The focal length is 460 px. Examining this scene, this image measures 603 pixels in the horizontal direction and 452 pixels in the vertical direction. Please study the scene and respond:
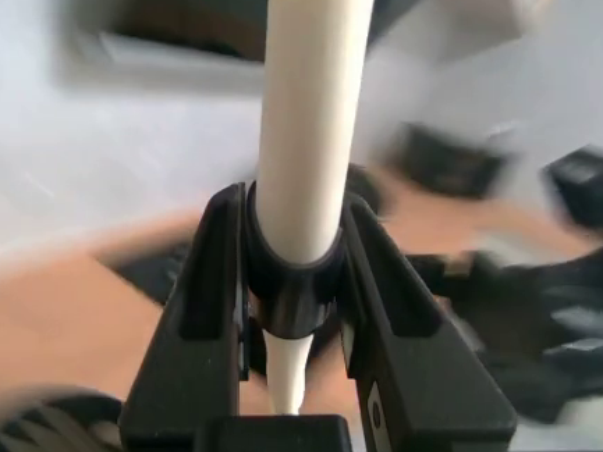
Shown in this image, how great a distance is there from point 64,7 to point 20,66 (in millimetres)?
106

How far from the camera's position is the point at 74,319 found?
0.70 meters

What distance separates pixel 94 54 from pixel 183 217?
45.4 cm

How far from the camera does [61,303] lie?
2.357 ft

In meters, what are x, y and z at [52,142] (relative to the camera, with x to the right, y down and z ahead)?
(-0.395, -0.133, 0.678)

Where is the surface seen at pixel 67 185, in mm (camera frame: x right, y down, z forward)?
(-402, -70, 739)

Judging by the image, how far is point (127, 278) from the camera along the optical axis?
0.83 m

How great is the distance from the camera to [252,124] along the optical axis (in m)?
1.10

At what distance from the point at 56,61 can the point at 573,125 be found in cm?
131.7

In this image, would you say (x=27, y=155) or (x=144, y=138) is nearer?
(x=27, y=155)

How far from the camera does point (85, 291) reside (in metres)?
0.76

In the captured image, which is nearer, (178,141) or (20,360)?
(20,360)

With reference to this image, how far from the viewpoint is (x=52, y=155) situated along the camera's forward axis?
0.69 m

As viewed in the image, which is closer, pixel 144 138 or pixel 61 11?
pixel 61 11

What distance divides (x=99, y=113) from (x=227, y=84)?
1.081ft

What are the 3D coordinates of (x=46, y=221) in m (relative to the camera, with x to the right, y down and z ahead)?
(-0.436, -0.007, 0.732)

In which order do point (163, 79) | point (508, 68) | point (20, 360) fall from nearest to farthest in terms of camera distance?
point (20, 360), point (163, 79), point (508, 68)

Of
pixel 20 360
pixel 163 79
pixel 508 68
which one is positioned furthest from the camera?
pixel 508 68

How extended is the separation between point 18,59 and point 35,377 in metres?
0.44

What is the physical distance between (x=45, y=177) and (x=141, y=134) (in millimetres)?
204

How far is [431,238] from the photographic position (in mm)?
1196

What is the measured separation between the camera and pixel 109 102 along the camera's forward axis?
742 millimetres

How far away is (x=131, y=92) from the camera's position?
77.5cm
